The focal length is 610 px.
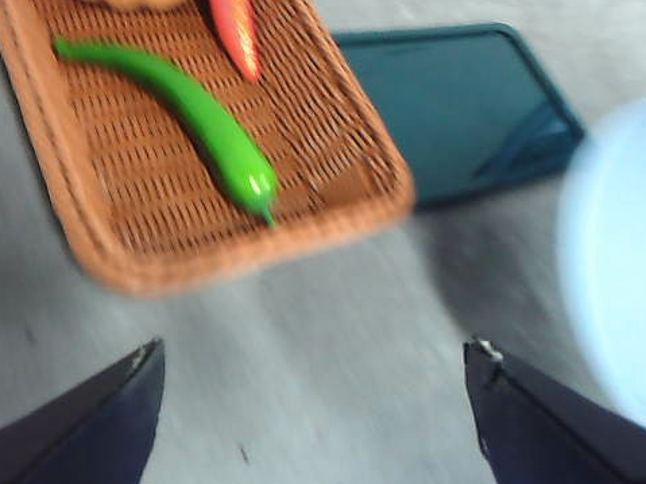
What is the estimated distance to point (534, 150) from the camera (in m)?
0.509

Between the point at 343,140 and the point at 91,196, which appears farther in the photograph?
the point at 343,140

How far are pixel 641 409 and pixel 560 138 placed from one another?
0.906 ft

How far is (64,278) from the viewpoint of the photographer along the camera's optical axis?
1.071 ft

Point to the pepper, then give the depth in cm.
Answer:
[213,128], 35.8 cm

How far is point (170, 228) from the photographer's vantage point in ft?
1.149

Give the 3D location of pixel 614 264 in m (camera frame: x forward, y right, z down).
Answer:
(0.342, 0.161, 0.013)

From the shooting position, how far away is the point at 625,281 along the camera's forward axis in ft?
1.128

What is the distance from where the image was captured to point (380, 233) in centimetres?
41.6

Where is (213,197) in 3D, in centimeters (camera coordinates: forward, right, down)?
(36.9, -6.6, -2.7)

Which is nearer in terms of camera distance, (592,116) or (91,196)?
(91,196)

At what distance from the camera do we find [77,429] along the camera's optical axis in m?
0.091

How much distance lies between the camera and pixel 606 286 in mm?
336

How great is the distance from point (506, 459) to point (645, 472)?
0.112ft

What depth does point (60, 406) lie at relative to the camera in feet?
0.321

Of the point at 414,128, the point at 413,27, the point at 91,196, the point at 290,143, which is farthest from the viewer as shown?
the point at 413,27

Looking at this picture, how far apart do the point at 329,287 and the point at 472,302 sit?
0.340 ft

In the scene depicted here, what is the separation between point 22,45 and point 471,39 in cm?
38.2

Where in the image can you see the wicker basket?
[119, 240]
